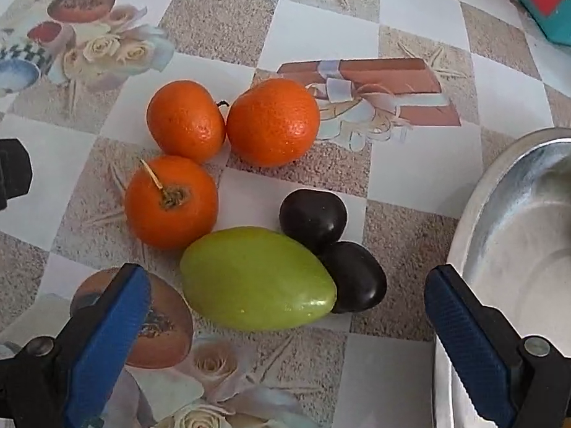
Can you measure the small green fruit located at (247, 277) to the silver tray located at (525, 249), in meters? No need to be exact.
0.15 m

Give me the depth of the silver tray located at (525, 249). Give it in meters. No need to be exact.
0.17 m

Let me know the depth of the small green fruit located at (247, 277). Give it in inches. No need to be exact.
5 in

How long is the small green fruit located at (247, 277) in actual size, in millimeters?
48 mm

